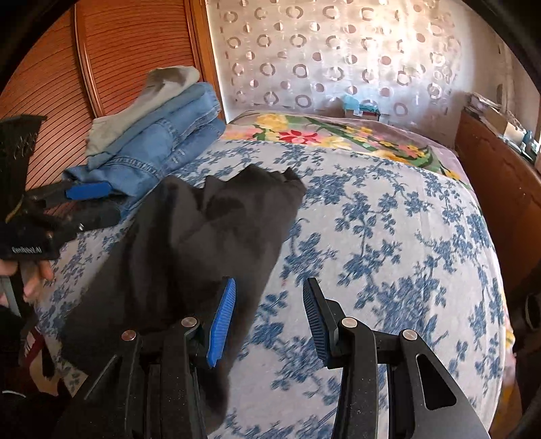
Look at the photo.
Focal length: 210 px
The distance between the lens and the floral blanket at (338, 135) is 98.7 cm.
The distance between the lens and the surface at (434, 284) is 14.5 cm.
In this image, the depth of the grey garment at (152, 98) is roughly 23.2 cm.
The range from the camera to the surface at (215, 88) is 173.2 cm.
The camera sees the surface at (228, 222) at a depth of 19.1 cm.
Looking through the camera, the surface at (297, 128) is about 107.6 cm away.
The grey garment at (152, 98) and the surface at (184, 93) sit about 5.1 cm from each other.
The distance between the lens and the surface at (160, 240) is 18.7 cm.
